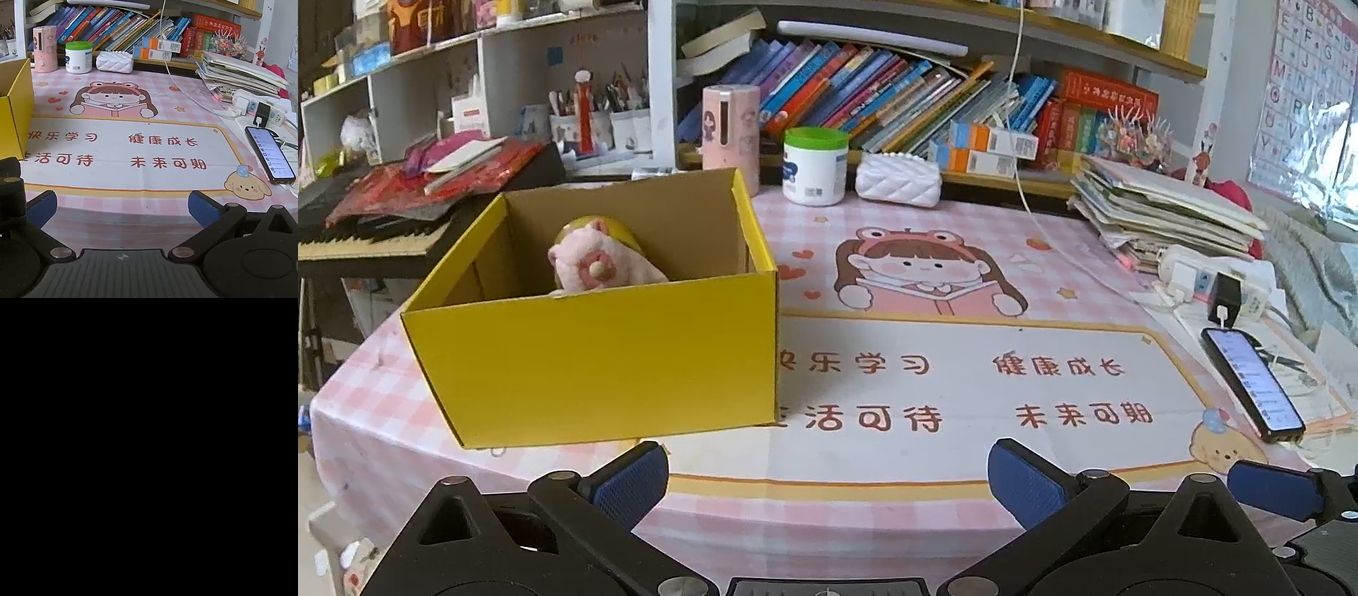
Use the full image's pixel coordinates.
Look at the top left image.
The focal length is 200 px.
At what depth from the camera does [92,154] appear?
0.352 meters

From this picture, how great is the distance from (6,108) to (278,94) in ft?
2.672

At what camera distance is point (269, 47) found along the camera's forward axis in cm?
99.8

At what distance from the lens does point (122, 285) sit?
0.044 meters

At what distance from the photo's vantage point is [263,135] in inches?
17.68

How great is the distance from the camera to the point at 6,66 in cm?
36.8

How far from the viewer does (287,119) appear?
1.739 feet

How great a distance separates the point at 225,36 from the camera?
2.421ft

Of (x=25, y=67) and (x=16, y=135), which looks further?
(x=25, y=67)

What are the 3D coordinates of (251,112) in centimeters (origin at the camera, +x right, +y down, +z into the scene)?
(31.1, -10.5, 56.5)

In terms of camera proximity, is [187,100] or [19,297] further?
[187,100]

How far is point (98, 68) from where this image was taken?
67.0 cm

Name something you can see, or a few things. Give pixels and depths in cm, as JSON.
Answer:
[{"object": "phone", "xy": [269, 154], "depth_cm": 40.1}]

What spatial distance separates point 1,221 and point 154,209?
0.242 metres

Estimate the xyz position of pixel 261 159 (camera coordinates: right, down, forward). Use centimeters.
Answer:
(24.1, 2.4, 39.5)

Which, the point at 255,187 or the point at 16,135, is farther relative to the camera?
the point at 255,187

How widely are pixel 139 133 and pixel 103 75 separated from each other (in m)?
0.345

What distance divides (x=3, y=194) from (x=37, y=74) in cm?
70.6
